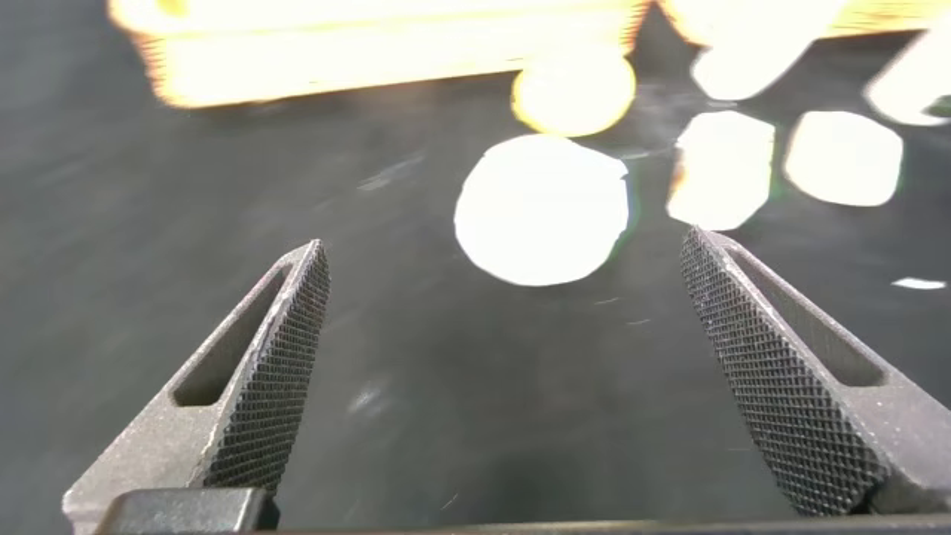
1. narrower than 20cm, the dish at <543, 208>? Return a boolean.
True
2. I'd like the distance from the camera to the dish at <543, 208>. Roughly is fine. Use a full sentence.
The camera sees the dish at <543, 208> at a depth of 34cm.
